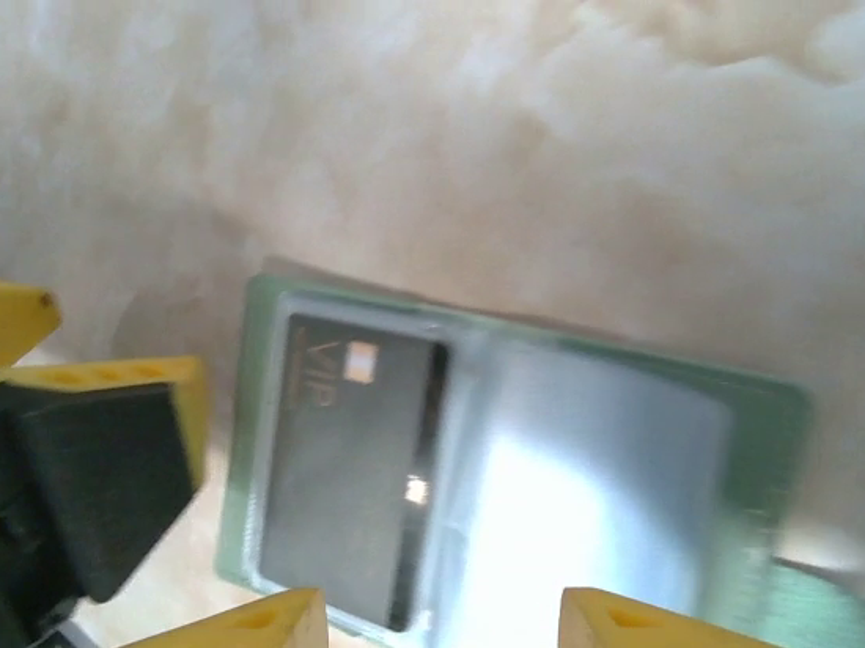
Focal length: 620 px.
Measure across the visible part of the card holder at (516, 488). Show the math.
Actual span ~ 16.5 cm
Opposite edges: (231, 453), (767, 581)
Apparent span = sqrt((767 - 231)**2 + (581 - 453)**2) = 551 px
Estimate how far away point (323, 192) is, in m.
0.193
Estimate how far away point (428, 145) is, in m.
0.176
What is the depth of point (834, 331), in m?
0.134
